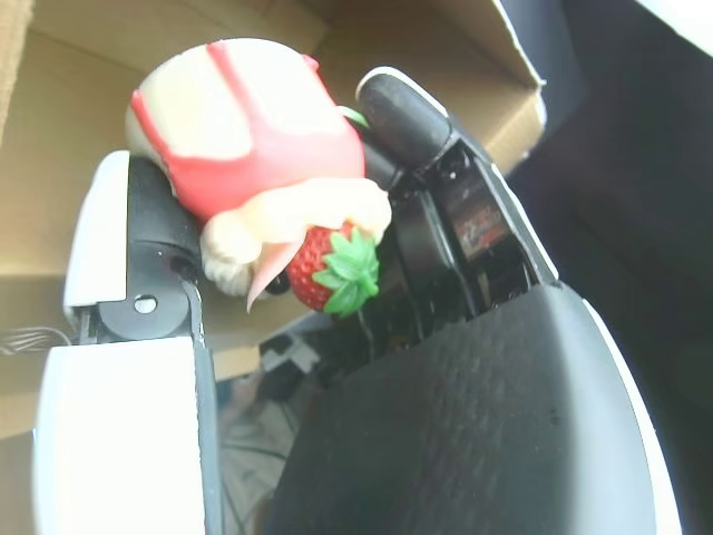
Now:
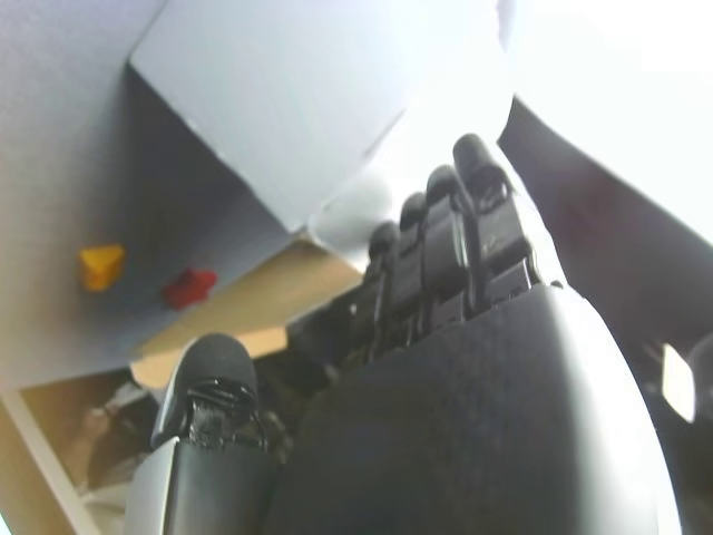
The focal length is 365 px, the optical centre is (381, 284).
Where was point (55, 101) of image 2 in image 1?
out of view
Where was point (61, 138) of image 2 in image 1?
out of view
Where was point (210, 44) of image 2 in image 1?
out of view
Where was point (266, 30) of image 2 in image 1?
out of view
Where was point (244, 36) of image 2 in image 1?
out of view
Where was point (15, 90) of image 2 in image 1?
out of view
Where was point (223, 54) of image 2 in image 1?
out of view
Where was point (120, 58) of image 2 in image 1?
out of view
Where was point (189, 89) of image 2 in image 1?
out of view
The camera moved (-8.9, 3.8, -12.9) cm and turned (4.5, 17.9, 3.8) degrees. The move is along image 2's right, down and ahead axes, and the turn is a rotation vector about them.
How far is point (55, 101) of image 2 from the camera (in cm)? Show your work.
Match in image 1: out of view, so can't triangulate
Estimated depth ≈ 21.1 cm
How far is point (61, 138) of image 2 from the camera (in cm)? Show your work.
Match in image 1: out of view, so can't triangulate
Estimated depth ≈ 22.8 cm
